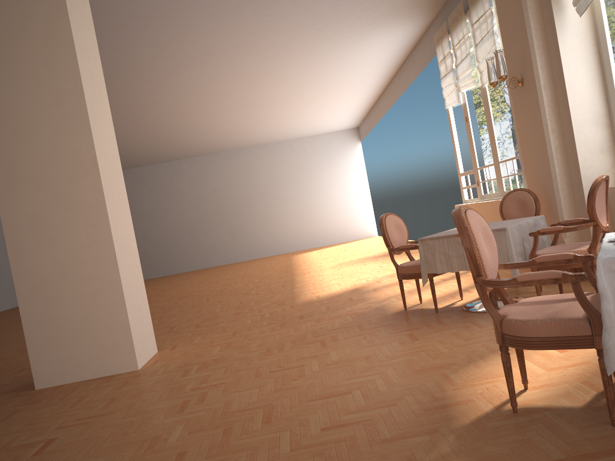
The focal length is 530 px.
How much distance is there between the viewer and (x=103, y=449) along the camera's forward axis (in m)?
2.82

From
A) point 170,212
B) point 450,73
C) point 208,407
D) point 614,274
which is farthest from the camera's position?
point 170,212

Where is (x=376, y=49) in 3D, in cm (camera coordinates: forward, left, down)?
(1025, -133, -361)

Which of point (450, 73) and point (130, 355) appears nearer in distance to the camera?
point (130, 355)

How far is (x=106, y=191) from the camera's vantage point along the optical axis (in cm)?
460

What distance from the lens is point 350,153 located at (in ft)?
63.2

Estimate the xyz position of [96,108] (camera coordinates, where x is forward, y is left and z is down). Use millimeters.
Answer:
(4778, 1889, -1155)

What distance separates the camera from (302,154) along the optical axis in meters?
19.2

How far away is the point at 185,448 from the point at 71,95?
3.24 meters

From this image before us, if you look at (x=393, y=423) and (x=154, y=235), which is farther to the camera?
(x=154, y=235)

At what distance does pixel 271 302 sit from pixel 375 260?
3.70 metres

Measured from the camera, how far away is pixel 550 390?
250 cm

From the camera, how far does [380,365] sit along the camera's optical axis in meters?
3.40

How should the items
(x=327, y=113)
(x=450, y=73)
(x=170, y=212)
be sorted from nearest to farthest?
(x=450, y=73) < (x=327, y=113) < (x=170, y=212)

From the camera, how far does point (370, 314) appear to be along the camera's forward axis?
5.10 metres

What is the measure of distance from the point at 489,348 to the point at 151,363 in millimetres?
2933

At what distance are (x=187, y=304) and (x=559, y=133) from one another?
6187 mm

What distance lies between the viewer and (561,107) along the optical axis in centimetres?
482

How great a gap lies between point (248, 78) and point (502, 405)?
9.30 meters

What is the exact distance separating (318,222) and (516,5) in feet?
47.4

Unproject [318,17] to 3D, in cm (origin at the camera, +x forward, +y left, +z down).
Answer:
(807, -16, -333)

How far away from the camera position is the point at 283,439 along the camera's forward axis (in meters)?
2.52

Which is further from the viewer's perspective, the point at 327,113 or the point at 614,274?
the point at 327,113
